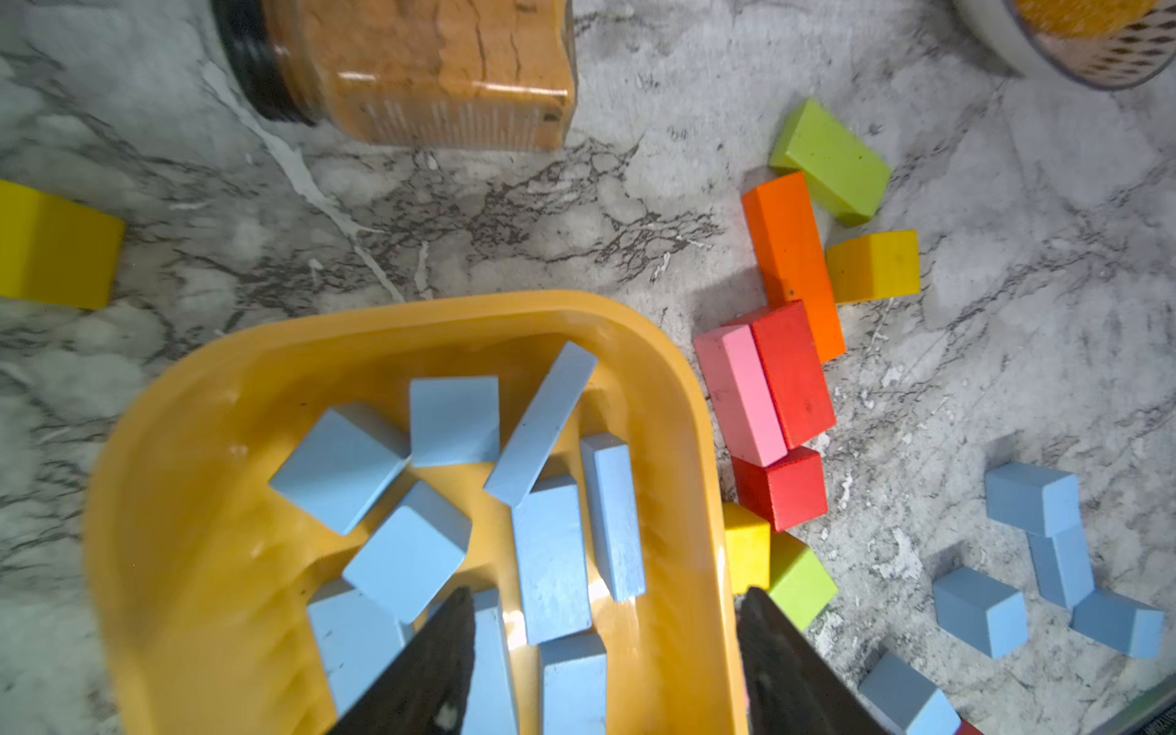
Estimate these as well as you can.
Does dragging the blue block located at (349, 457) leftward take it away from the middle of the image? Yes.
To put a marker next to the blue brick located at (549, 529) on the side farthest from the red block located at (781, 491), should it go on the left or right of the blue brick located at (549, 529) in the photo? Left.
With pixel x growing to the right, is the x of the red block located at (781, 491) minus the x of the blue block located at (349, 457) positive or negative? Positive.
